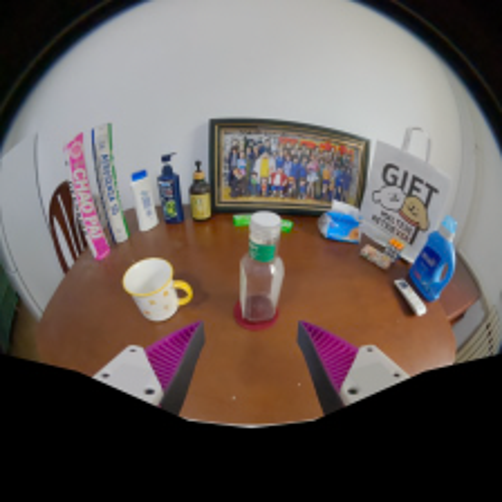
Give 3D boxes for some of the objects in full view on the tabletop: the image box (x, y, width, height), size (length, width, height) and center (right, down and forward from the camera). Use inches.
1. white yellow mug: [123, 258, 70, 62]; [4.7, 3.9, 3.6]; [-7.1, 3.2, 13.3] in

